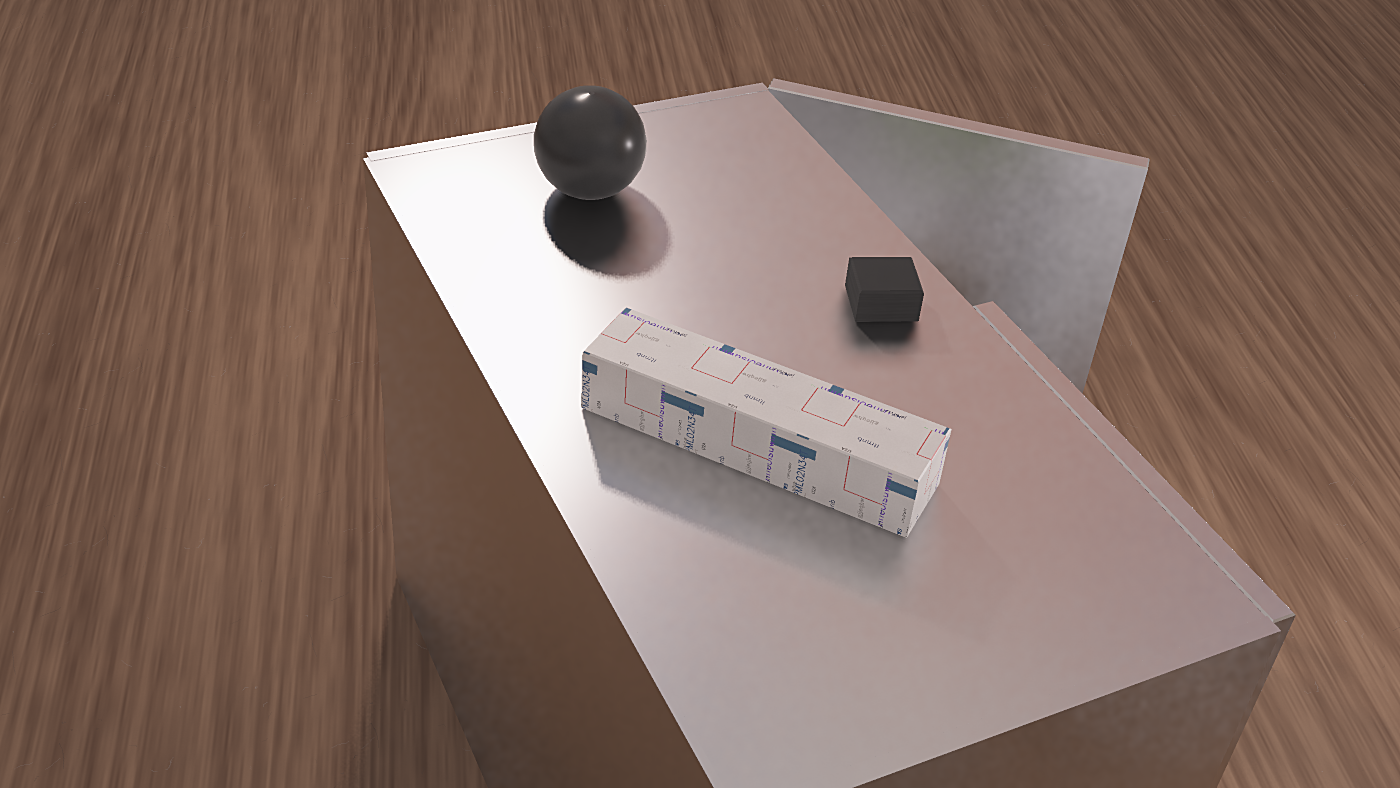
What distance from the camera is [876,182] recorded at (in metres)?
1.10

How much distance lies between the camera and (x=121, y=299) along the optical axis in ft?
4.76

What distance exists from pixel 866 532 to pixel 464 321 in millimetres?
252

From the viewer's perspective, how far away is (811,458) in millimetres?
756

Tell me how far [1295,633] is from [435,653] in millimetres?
655

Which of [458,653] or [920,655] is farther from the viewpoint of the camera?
[458,653]

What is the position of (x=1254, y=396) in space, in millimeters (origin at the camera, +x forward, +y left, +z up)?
(1455, -504, -2)

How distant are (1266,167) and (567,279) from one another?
1.13 metres

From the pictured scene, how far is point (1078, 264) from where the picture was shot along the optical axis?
1.09 metres

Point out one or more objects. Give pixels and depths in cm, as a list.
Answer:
- box [765, 420]: 75.8 cm
- ball [590, 142]: 91.1 cm

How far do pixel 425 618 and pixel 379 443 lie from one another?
0.756 feet

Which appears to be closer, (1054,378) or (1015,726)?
(1015,726)

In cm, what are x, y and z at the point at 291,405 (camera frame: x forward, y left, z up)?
(135.7, 34.7, -1.0)

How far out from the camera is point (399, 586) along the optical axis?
1209 mm

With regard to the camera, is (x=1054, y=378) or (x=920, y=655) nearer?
(x=920, y=655)

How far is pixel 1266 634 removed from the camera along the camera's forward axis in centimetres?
72.5

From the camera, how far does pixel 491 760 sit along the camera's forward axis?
1.04 metres

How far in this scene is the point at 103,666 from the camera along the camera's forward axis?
1.13 m
